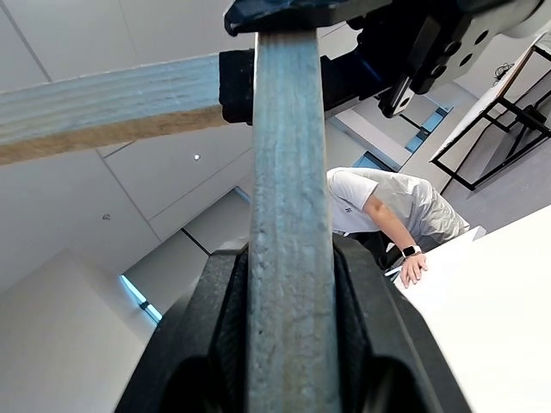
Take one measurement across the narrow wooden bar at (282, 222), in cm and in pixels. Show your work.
True span ≈ 2.2 cm
Opposite edges: (251, 222), (330, 222)
Apparent span = 330 − 251 = 79 px
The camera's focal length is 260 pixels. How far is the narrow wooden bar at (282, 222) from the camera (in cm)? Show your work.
Depth = focal length × true span ÷ apparent span = 260 × 2.2 ÷ 79 = 7.2 cm
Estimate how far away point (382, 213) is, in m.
1.06
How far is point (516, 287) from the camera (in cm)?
44.2
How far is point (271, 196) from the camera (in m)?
0.08
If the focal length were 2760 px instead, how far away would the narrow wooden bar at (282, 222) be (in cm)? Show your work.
Depth = focal length × true span ÷ apparent span = 2760 × 2.2 ÷ 79 = 76.9 cm
